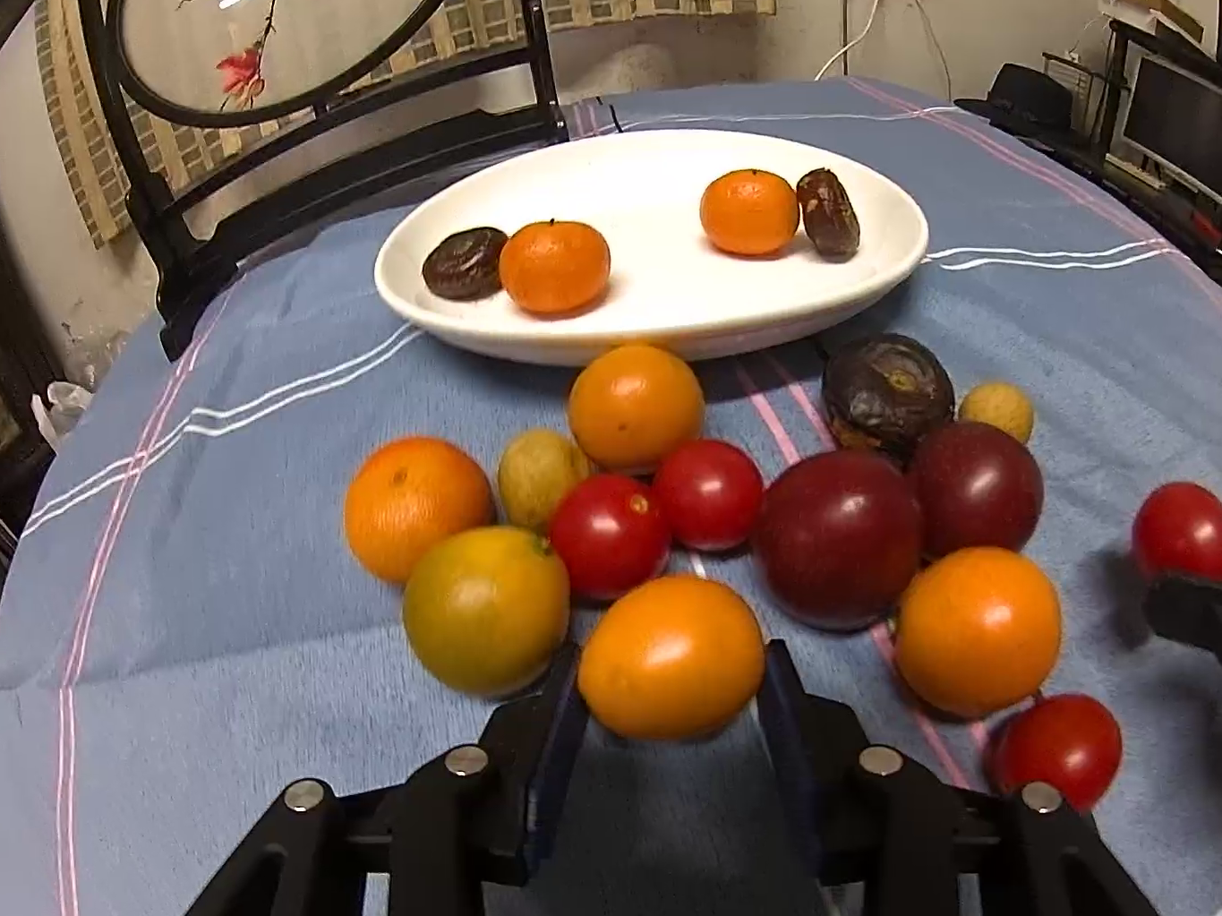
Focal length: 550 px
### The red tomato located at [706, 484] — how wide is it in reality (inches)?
My estimate is 1.0 in.

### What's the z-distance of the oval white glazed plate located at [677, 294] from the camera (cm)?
The camera is 21.1 cm from the oval white glazed plate located at [677, 294].

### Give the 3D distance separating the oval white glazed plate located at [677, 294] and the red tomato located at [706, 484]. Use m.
They're about 0.115 m apart.

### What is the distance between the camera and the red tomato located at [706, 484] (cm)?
Roughly 13.2 cm from the viewpoint.

